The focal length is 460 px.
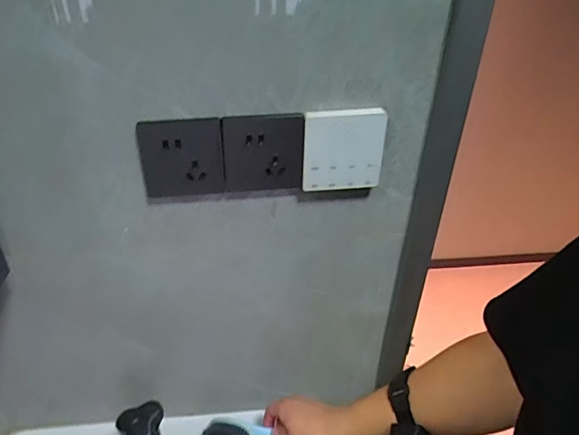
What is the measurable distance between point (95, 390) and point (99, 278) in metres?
0.213

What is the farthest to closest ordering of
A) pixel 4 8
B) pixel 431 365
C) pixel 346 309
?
1. pixel 346 309
2. pixel 431 365
3. pixel 4 8

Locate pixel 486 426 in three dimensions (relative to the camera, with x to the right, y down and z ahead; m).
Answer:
(0.195, 0.207, 0.473)

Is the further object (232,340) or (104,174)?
(232,340)

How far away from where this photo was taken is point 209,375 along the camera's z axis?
26.69 inches

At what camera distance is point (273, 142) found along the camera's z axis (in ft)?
1.580

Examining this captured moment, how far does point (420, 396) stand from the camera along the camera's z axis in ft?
1.648

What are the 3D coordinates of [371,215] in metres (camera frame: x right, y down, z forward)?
(0.098, -0.002, 0.566)

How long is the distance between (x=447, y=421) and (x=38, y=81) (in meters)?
0.520

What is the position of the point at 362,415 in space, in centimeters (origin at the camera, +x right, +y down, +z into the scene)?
(8.6, 23.3, 55.1)

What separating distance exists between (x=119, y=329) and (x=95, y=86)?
1.092 feet

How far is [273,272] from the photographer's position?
1.975 feet

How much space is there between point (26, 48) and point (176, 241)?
0.255 meters

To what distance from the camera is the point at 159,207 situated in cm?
50.9

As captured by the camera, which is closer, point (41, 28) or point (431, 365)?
point (41, 28)

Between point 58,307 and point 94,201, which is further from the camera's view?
point 58,307

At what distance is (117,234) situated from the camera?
52.1 cm

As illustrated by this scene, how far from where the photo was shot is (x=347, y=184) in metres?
0.515

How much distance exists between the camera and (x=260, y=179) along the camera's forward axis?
1.667 ft

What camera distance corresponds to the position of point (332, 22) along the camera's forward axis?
433mm

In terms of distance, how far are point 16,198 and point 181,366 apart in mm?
333

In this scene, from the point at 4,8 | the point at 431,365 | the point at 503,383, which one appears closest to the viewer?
the point at 4,8

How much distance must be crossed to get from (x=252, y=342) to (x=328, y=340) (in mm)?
111
